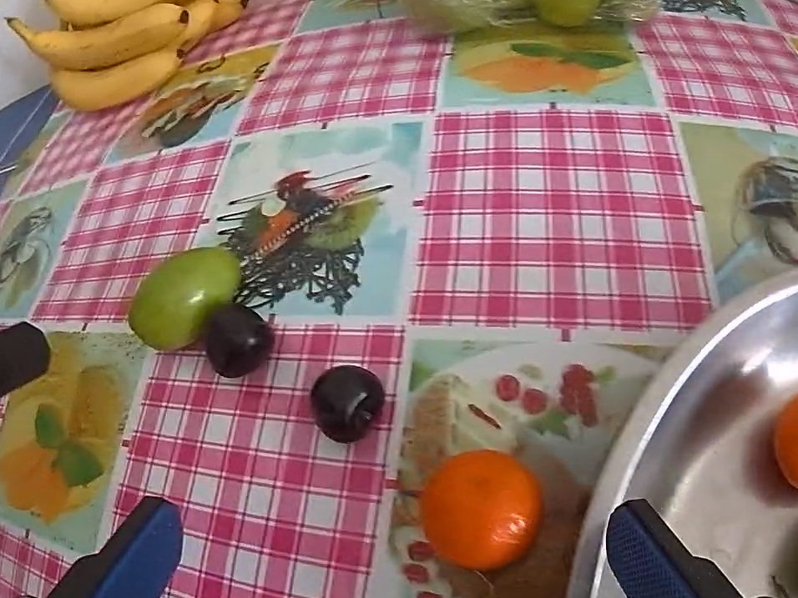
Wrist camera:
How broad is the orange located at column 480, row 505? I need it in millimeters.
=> around 36 millimeters
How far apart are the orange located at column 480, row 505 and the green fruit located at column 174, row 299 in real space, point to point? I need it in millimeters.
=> around 150 millimeters
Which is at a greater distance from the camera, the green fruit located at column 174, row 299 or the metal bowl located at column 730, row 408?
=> the green fruit
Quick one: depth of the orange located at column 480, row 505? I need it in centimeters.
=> around 13.9 centimeters
